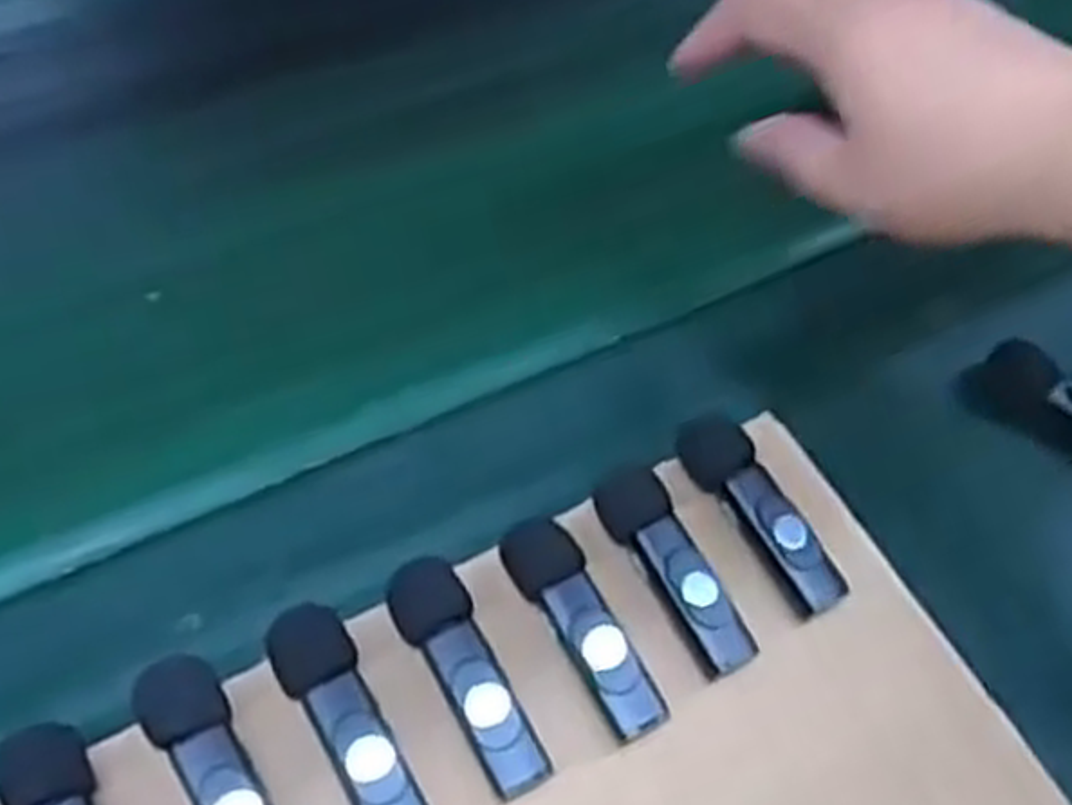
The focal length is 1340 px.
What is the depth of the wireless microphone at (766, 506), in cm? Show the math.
Edges: (693, 419), (825, 610)
True span parallel to the image plane ≈ 6.6 cm
Span in the image = √((825 − 693)² + (610 − 419)²) = 232 px
Depth = focal length × true span / span in the image = 1340 × 6.6 / 232 = 38.1 cm
